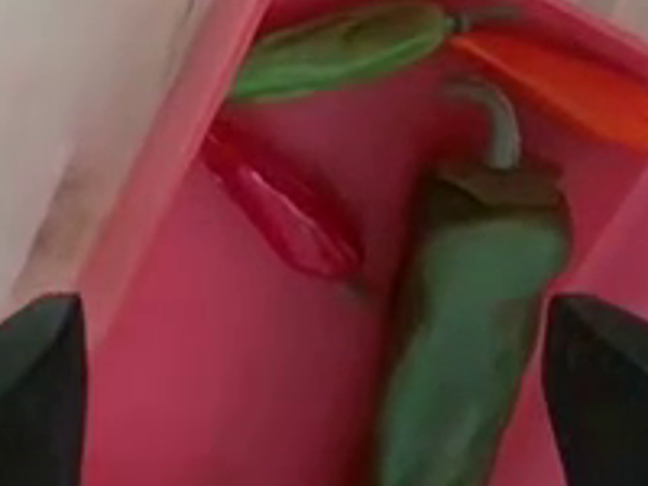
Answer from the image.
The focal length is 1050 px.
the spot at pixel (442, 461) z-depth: 24 centimetres
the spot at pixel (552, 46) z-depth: 23 centimetres
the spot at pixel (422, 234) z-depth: 22 centimetres
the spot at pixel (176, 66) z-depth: 22 centimetres
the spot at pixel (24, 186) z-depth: 23 centimetres
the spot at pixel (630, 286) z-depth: 25 centimetres
